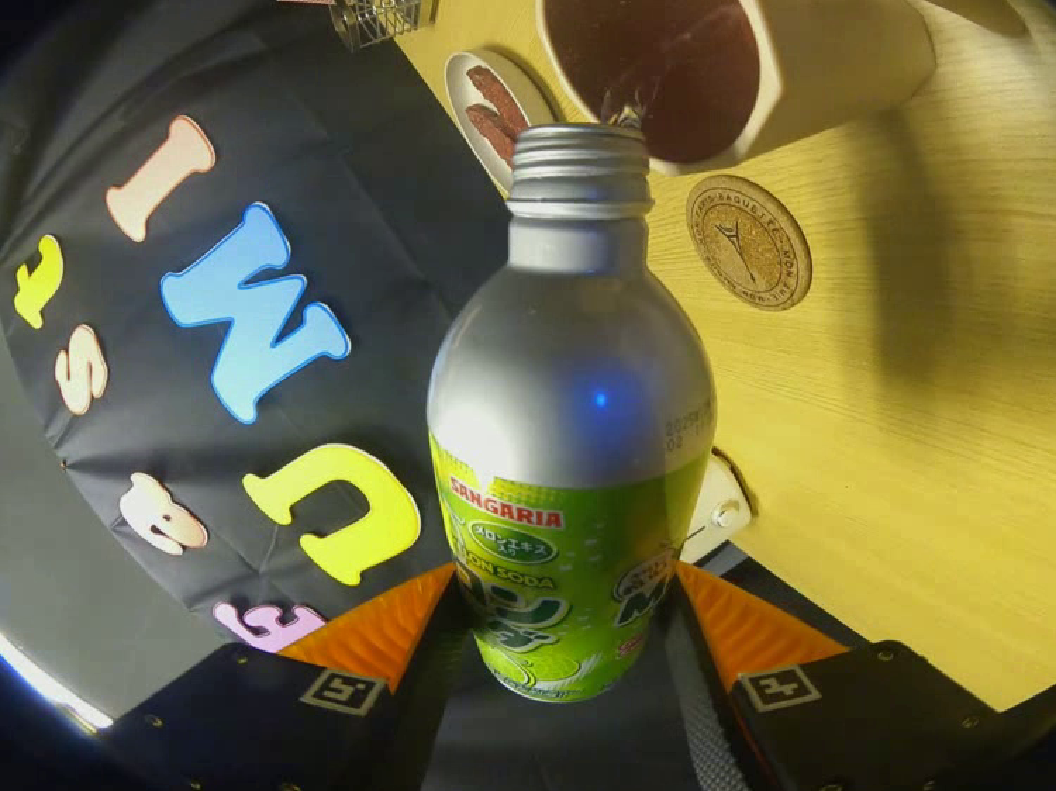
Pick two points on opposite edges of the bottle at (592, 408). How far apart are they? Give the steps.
Physical size ≈ 5.8 cm
Edge pixels: (430, 430), (713, 393)
Size in pixels = √((713 − 430)² + (430 − 393)²) = 285 px
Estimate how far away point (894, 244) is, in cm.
15.2
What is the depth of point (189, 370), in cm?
64.6
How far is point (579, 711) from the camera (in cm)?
73.0
